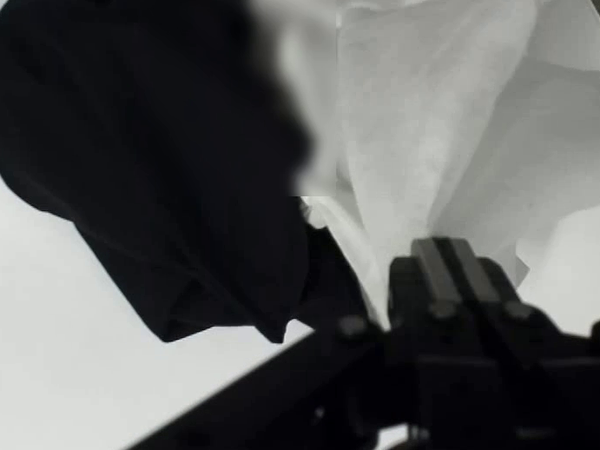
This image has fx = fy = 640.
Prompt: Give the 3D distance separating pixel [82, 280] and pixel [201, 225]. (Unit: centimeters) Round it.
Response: 22 centimetres.

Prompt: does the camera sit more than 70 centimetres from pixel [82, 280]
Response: Nope.

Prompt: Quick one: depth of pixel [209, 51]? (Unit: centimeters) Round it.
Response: 38 centimetres.

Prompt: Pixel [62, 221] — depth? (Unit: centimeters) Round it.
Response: 56 centimetres.

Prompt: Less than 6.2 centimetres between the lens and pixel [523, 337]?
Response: Nope.

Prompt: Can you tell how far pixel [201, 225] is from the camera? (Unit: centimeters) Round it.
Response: 42 centimetres.

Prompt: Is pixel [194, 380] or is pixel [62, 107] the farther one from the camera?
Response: Pixel [194, 380].

